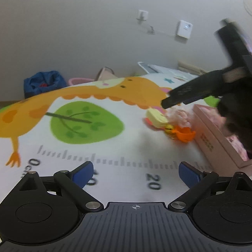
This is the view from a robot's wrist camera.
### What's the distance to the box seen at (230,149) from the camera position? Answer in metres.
0.209 metres

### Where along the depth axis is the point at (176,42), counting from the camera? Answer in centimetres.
108.1 centimetres

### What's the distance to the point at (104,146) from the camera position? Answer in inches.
10.2 inches

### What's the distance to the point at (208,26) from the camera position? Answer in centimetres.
96.7 centimetres

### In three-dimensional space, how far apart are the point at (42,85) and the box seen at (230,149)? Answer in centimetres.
125.9 centimetres

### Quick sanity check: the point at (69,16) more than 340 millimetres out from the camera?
yes

